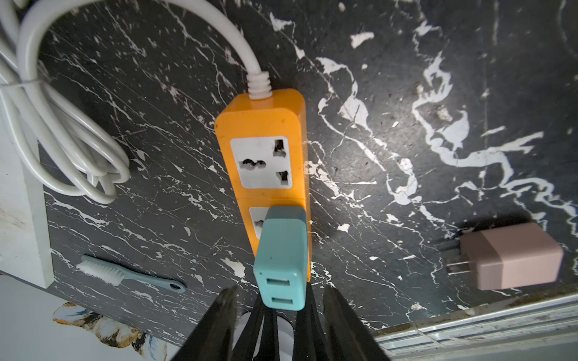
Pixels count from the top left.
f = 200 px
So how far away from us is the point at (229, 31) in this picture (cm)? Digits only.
10.3
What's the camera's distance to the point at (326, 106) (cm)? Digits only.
12.6
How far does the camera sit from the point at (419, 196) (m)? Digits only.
0.151
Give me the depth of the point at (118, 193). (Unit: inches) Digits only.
8.1
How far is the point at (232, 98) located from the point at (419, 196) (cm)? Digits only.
15.0
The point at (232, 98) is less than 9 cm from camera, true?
No.
